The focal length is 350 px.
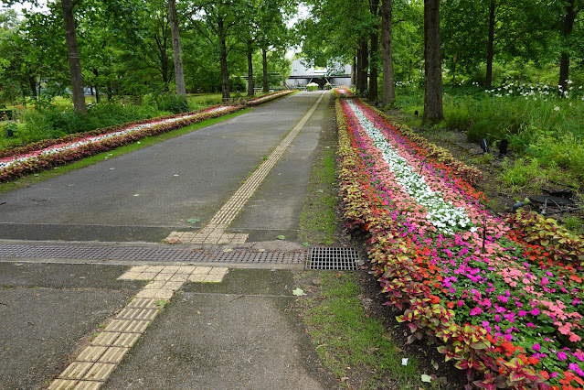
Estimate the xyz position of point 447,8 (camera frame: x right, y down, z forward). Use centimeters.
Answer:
(996, -1192, 2270)

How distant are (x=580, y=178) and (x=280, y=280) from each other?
5.34 metres

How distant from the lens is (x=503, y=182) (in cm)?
602

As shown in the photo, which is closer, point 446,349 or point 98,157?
point 446,349

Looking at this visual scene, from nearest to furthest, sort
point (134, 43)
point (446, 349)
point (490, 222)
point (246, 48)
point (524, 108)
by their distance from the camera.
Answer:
point (446, 349) → point (490, 222) → point (524, 108) → point (134, 43) → point (246, 48)

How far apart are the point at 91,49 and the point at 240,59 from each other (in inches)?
922

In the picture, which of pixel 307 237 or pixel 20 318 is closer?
pixel 20 318

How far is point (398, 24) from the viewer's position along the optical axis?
27000 mm

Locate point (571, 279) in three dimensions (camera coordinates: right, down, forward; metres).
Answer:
(2.38, 0.72, 3.02)

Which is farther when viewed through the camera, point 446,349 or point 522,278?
point 522,278

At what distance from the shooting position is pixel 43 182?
754cm

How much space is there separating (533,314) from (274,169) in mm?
6650

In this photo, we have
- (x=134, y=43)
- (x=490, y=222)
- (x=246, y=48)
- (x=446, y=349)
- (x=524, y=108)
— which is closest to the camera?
(x=446, y=349)

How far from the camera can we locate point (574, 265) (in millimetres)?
3293

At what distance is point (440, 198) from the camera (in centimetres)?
510

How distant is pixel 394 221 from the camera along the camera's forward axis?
13.9 ft

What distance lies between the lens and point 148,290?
3.54 metres

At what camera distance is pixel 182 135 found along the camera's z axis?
45.3ft

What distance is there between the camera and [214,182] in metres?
7.57

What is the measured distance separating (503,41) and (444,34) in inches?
148

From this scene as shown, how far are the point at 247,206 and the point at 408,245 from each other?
321 centimetres

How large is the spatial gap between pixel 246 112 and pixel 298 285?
2164 cm

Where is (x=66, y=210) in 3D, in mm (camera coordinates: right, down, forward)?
(-3750, 251, 5883)
